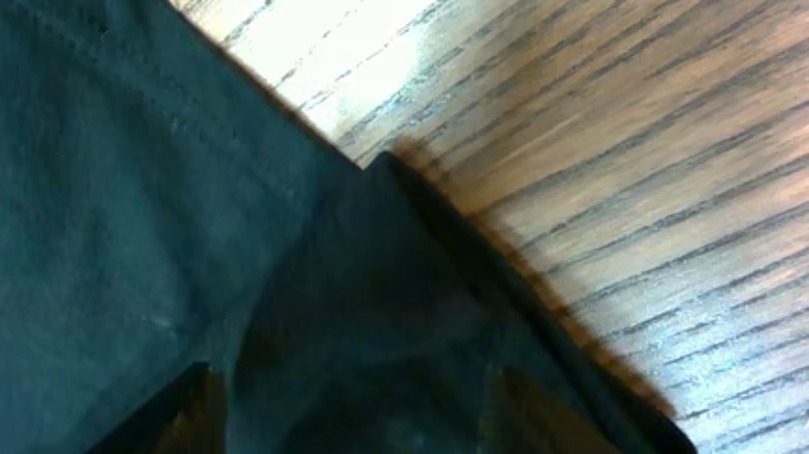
Input: Relative to the hand, does the garment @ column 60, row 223 fall on the left or right?
Output: Left.
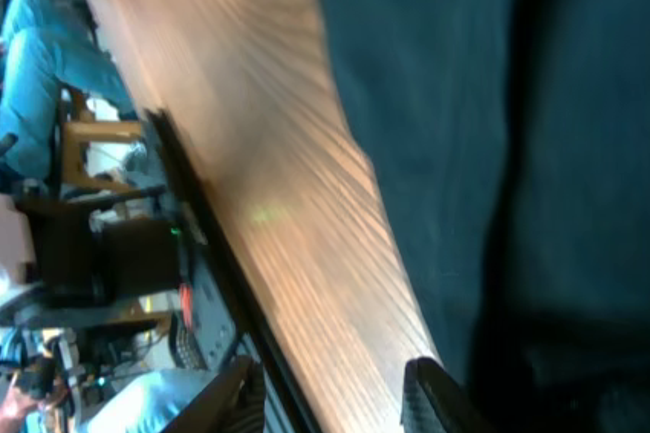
Input: Relative to the hand, does the dark cloth @ column 578, row 66 fall on the left or right?
Output: Right.
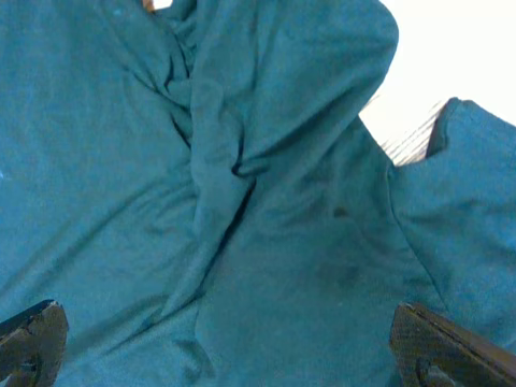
Input: Relative to the hand, does the garment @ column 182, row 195 fall on the left or right?
Output: Left.
